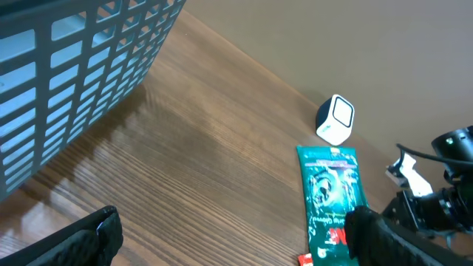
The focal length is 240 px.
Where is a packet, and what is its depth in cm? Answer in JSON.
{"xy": [332, 193], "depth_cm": 53.3}
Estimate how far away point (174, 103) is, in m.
0.474
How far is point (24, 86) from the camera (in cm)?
15.5
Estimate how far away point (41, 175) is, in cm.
29.2
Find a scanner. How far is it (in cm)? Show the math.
Location: (336, 120)
Edge pixels: (319, 107), (350, 132)
Size in pixels = sqrt((350 - 319)**2 + (132 - 107)**2) = 40 px
Physical size ~ 11.5 cm
Depth = focal length * physical size / size in pixels = 240 * 11.5 / 40 = 69.0 cm
